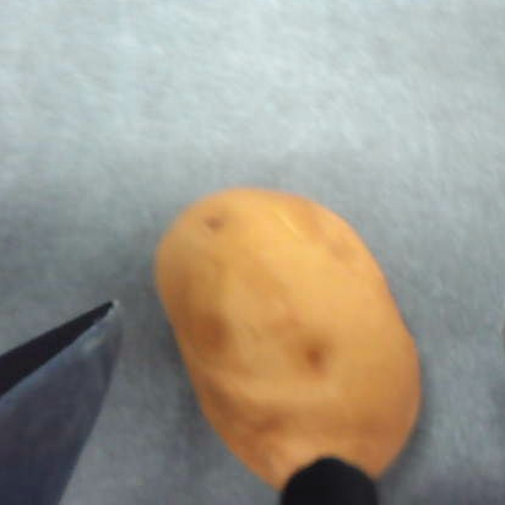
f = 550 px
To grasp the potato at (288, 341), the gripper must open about 5.7cm.
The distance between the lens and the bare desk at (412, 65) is 24.1cm.
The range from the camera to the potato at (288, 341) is 13.0cm.
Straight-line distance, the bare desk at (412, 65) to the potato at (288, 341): 15.3cm.
